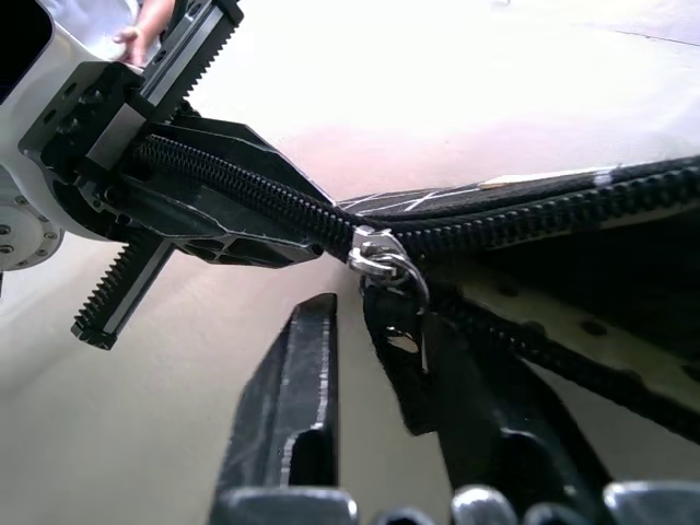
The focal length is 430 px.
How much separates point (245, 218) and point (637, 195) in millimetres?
75

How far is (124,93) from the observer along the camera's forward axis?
0.111 metres

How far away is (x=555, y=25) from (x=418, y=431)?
0.244 m

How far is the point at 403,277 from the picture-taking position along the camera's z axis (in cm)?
8.0

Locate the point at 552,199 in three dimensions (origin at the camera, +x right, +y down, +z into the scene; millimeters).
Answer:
(33, -10, 67)

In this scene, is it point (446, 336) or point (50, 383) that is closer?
point (446, 336)

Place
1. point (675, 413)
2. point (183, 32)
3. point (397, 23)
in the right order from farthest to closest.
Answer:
point (397, 23) → point (183, 32) → point (675, 413)

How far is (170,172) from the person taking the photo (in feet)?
0.372

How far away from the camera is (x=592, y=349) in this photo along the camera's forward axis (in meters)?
0.073

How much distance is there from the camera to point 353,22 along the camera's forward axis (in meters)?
0.342

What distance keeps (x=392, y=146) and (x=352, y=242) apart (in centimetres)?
16.5

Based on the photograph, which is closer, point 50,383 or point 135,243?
point 135,243

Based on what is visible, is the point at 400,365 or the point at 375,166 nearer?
the point at 400,365

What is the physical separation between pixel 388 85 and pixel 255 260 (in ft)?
0.637

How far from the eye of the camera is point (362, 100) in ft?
0.897

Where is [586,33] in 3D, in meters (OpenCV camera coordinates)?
(0.127, -0.120, 0.223)

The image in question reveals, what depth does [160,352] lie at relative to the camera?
21.8 centimetres

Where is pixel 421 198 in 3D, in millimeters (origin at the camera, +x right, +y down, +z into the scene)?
(17, -14, 94)

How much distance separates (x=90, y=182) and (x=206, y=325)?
11.3 centimetres

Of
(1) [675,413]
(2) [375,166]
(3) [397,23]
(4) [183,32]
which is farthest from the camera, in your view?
(3) [397,23]

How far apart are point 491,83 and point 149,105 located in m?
0.184

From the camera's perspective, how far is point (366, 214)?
0.282 ft

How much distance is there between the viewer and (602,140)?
18.0cm
